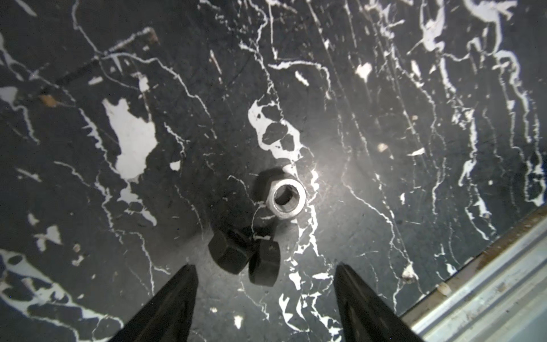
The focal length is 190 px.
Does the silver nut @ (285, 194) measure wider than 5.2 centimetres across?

No

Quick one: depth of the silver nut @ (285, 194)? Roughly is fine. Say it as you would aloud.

Thirteen centimetres

